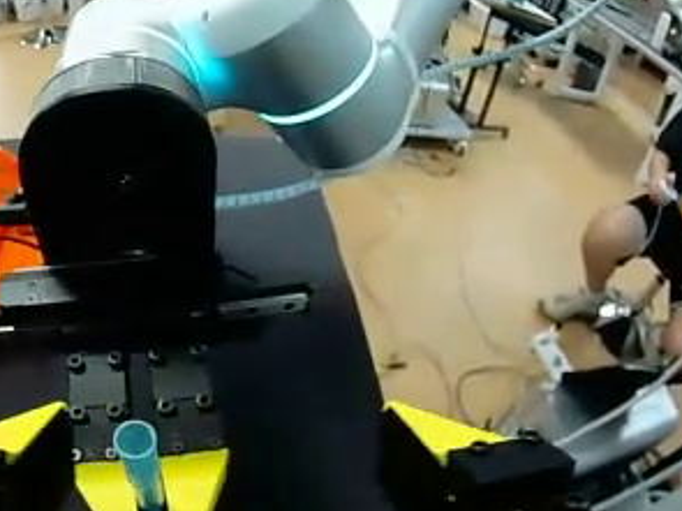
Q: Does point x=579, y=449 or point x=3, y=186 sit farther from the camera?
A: point x=579, y=449
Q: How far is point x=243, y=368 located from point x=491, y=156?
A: ~223.2 cm
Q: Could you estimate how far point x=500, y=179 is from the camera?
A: ~224.2 cm
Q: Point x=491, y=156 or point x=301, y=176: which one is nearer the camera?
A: point x=301, y=176
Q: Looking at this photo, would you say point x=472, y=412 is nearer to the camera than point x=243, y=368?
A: no
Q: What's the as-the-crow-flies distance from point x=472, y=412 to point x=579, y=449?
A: ~44.6 cm
